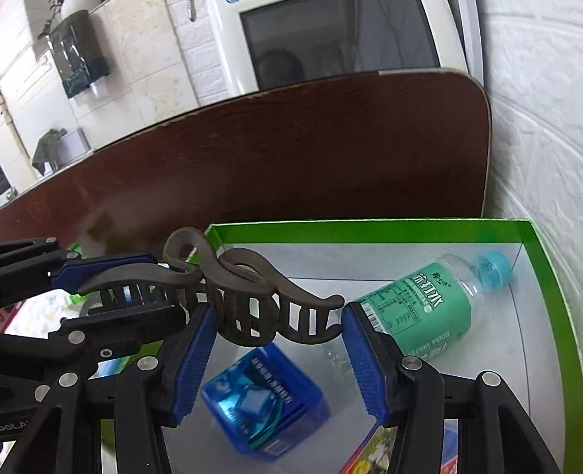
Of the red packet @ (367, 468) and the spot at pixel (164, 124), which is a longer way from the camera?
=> the spot at pixel (164, 124)
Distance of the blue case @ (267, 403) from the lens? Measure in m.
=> about 0.134 meters
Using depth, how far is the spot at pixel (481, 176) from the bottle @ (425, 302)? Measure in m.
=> about 0.128 meters
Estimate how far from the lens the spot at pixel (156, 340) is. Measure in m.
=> about 0.108 meters
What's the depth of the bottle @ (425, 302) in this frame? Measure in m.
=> about 0.155 meters
